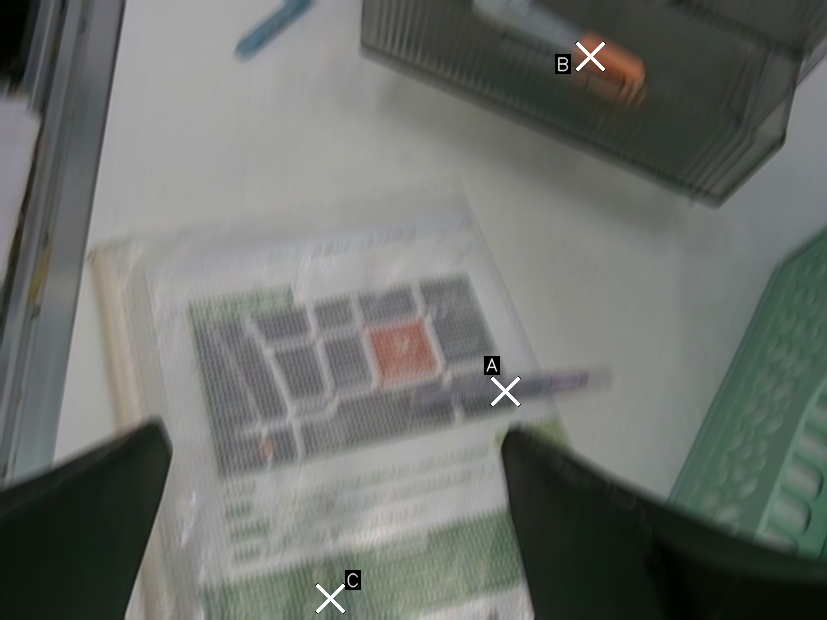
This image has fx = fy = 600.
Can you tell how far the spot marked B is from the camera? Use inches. 14 inches
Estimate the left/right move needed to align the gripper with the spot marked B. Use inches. 6 inches right
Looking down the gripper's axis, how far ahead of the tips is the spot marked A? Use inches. 5 inches
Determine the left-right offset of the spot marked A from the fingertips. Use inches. 3 inches right
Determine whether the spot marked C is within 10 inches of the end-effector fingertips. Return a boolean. True
